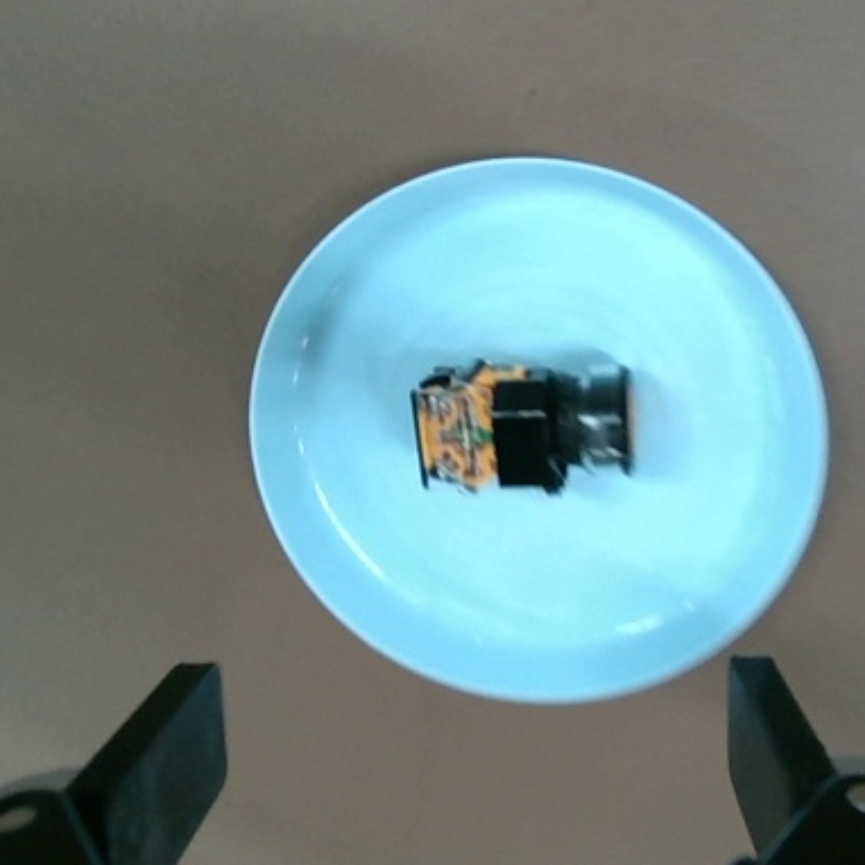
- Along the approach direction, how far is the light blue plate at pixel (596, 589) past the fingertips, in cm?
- approximately 14.2 centimetres
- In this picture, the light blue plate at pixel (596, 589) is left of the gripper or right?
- right
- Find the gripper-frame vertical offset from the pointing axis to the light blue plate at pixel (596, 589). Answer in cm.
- 3.5 centimetres down
